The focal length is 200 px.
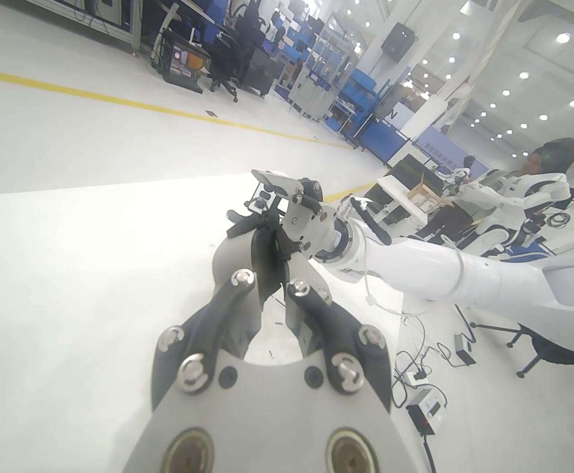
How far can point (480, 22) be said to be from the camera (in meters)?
3.873

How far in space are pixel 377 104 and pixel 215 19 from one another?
4.061 m

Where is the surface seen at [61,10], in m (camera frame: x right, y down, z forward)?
(-1.871, -1.959, 1.739)

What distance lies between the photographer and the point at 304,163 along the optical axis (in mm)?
2937

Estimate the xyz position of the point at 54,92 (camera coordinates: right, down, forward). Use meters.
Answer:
(-1.461, -0.942, 1.321)

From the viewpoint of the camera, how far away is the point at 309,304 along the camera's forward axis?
83 mm

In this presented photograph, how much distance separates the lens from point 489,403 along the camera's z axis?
4.853 ft

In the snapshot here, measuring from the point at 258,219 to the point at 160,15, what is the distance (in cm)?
330.8

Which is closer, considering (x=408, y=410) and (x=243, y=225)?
(x=243, y=225)

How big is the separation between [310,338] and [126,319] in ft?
0.854

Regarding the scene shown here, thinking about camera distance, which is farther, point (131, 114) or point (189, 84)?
point (189, 84)

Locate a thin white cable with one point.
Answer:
(462, 271)

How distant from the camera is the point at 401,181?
8.264 ft

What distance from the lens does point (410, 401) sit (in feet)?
3.833

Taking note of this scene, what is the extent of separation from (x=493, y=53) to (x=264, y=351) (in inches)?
286.21

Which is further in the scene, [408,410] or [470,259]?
[408,410]

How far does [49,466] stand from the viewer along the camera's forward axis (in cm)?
15.6

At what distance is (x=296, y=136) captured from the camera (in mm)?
3539
